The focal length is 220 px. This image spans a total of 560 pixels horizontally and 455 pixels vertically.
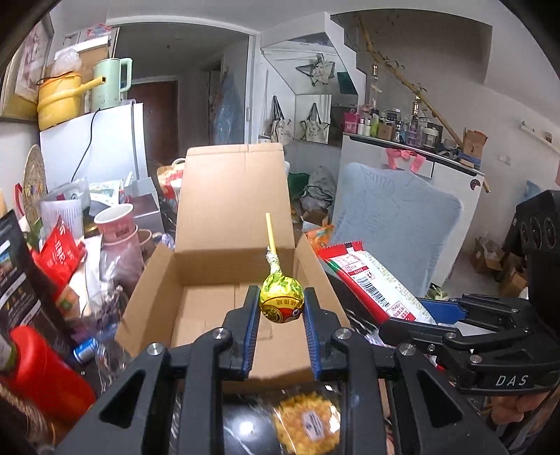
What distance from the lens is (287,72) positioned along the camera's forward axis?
1.75m

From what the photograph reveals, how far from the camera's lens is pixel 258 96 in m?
1.66

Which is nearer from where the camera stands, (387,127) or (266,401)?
(266,401)

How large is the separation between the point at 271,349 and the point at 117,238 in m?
0.33

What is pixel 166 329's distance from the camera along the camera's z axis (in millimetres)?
283

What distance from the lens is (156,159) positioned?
119.88 inches

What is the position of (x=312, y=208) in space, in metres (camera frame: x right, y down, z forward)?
(0.317, -0.276, 2.023)

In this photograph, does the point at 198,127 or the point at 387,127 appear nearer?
the point at 387,127

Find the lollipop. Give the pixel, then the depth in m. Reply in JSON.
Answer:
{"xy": [282, 303], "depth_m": 0.104}

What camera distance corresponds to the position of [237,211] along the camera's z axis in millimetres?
410

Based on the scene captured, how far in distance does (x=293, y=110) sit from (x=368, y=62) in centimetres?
97.4

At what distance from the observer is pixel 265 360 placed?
0.920 feet

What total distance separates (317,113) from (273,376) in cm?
264.7

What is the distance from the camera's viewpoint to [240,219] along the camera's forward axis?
40.6 centimetres

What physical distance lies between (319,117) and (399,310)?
263.7 cm

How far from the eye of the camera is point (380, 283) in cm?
14.6

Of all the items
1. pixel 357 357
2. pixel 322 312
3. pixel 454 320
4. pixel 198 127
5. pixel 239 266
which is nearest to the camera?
pixel 357 357

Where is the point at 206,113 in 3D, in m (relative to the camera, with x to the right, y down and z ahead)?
(-1.016, -1.718, 2.527)
